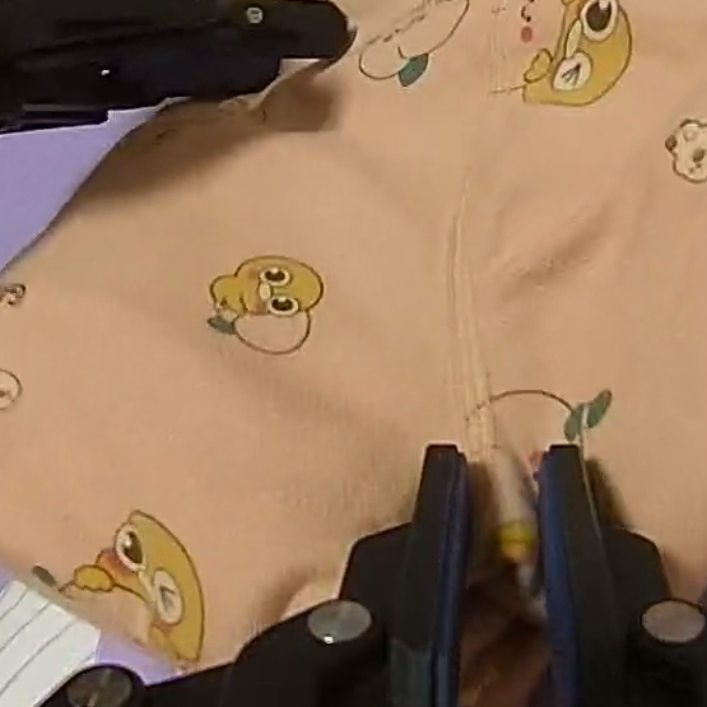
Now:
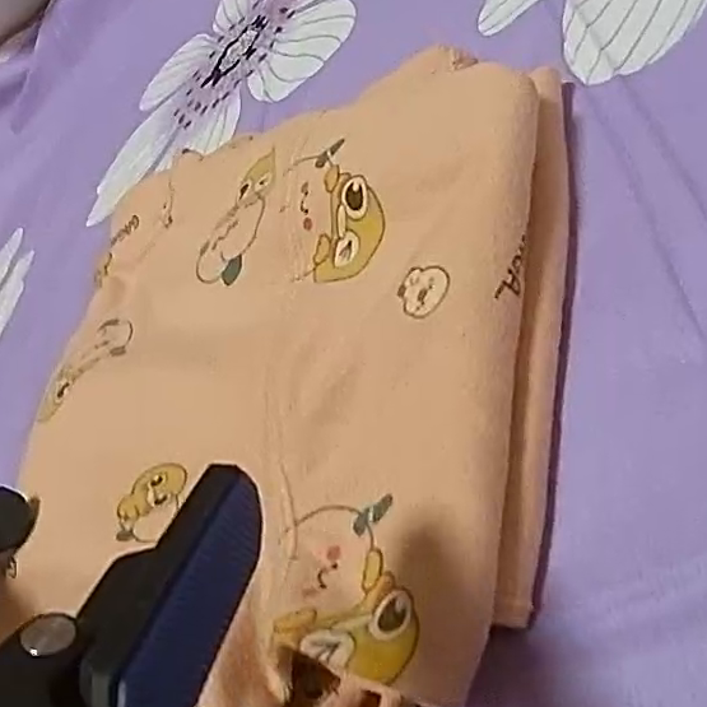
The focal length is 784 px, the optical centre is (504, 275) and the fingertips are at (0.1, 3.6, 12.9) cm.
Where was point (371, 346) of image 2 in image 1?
[609, 191]
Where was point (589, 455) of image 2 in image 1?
out of view
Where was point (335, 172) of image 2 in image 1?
out of view
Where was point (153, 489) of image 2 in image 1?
[270, 285]
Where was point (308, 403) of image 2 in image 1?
[508, 236]
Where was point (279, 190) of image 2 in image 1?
out of view
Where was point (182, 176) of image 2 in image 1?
out of view
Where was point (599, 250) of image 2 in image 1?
out of view
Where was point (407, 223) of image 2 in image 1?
[670, 64]
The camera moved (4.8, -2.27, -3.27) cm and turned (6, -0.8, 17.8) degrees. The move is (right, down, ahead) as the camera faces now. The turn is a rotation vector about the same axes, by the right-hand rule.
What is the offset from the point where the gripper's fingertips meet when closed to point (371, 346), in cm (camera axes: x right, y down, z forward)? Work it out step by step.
Match in image 1: (609, 191)
Lens distortion: small
With the camera's turn undone = (609, 191) rotated by (-6, 0.8, -17.8) degrees = (601, 243)
Disparity in x = 601 − 371 = 230 px
Pixels from centre = 601 − 504 = 97 px
Depth = (focal length × move right − pixels from centre × move ahead) / disparity = (784 × 4.8 − 97 × (-3.27)) / 230 = (3763.2 − (-317.19)) / 230 = 4080.39 / 230 = 17.7 cm
Right of the camera = (x − centre x) × depth / focal length = (371 − 504) × 17.7 / 784 = -3.0 cm
Down from the camera = (y − centre y) × depth / focal length = (346 − 275) × 17.7 / 784 = 1.6 cm
Offset = (right, down, depth) − fingertips = (-3.0, 1.6, 17.7) − (0.1, 3.6, 12.9) = (-3.1, -2.0, 4.8) cm
Between the fingers? no
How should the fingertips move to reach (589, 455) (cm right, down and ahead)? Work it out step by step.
Match in image 1: out of view, so can't triangulate
Depth ≈ 15.9 cm
Right of the camera = (x − centre x) × depth / focal length = (589 − 504) × 15.9 / 784 = 1.7 cm
Down from the camera = (y − centre y) × depth / focal length = (455 − 275) × 15.9 / 784 = 3.7 cm
Offset = (right, down, depth) − fingertips = (1.7, 3.7, 15.9) − (0.1, 3.6, 12.9) = (1.6, 0.1, 3.0) cm
Between the fingers? no
